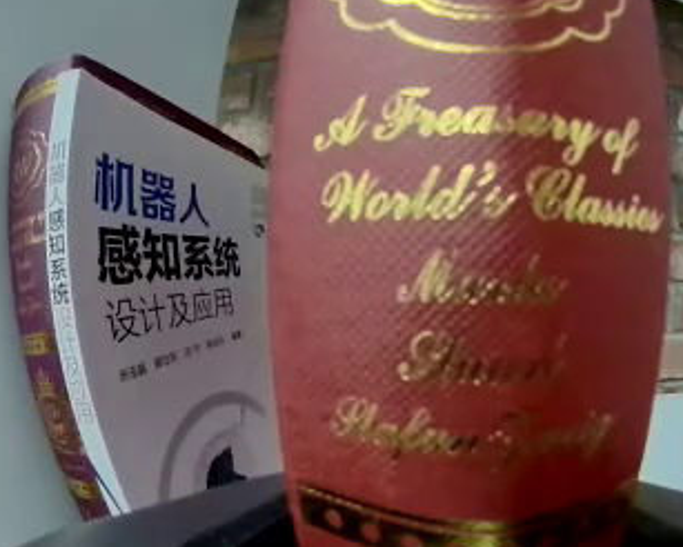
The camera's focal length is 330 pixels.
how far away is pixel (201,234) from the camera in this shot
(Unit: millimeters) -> 171
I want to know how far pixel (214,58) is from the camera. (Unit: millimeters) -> 276
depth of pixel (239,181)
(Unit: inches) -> 8.1
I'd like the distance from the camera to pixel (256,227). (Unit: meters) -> 0.222
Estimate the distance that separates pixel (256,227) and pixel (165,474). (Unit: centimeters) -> 14.8
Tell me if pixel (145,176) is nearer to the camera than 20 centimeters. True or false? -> true
